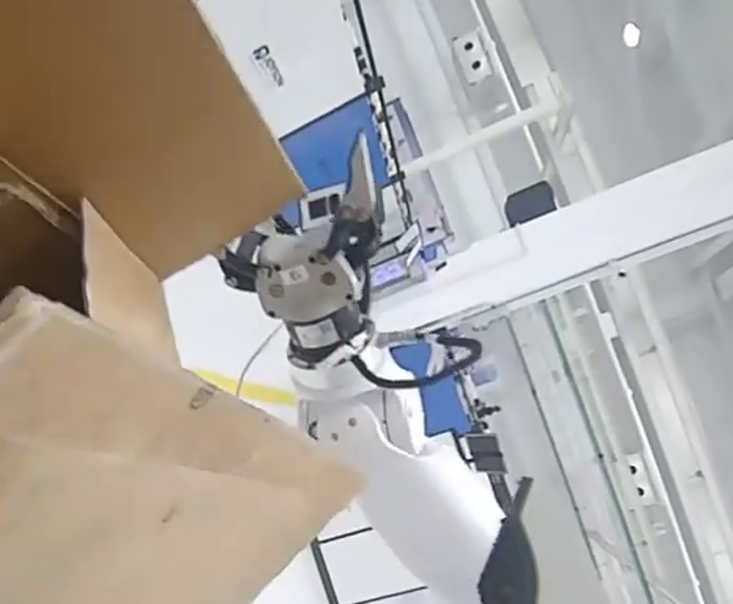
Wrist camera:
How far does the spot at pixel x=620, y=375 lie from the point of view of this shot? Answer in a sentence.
The estimated depth of the spot at pixel x=620, y=375 from the camera is 21.7 feet.

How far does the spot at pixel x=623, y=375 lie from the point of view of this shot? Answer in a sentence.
The estimated depth of the spot at pixel x=623, y=375 from the camera is 21.7 feet.

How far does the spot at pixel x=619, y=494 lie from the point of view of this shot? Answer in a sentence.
The estimated depth of the spot at pixel x=619, y=494 from the camera is 21.0 feet.

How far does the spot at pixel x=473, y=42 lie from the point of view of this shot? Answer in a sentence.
The estimated depth of the spot at pixel x=473, y=42 from the camera is 20.1 feet.

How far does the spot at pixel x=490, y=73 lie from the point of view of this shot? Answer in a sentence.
The estimated depth of the spot at pixel x=490, y=73 from the camera is 20.3 feet.

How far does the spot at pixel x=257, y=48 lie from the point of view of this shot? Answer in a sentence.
The estimated depth of the spot at pixel x=257, y=48 from the camera is 10.8 feet.

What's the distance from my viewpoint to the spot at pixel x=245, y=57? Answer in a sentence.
The camera is separated from the spot at pixel x=245, y=57 by 10.9 feet.

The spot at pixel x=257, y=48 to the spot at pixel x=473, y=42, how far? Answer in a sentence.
Measured point to point, the spot at pixel x=257, y=48 and the spot at pixel x=473, y=42 are 10.7 feet apart.

